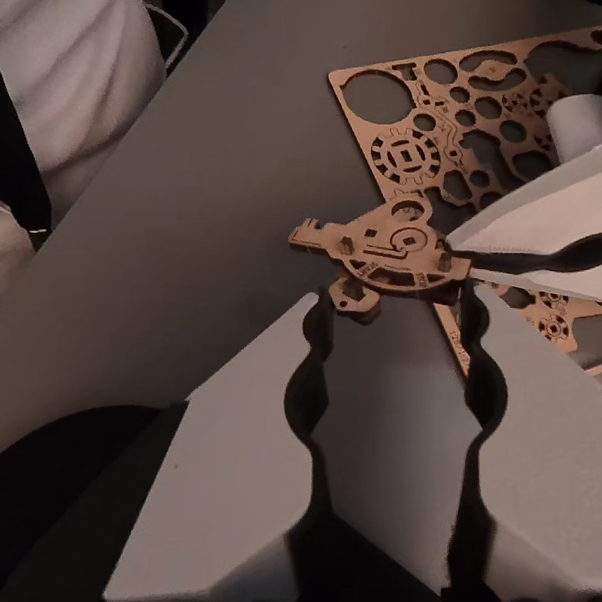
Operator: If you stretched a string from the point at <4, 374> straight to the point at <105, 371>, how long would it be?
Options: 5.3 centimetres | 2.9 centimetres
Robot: 2.9 centimetres
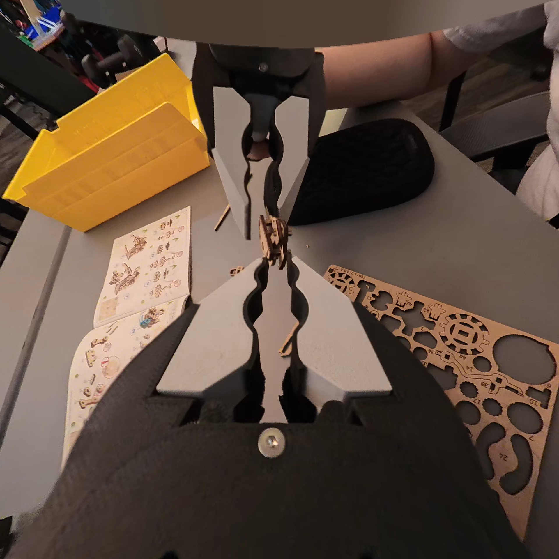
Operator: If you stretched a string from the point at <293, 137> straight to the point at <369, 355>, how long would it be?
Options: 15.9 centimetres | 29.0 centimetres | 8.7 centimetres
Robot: 15.9 centimetres
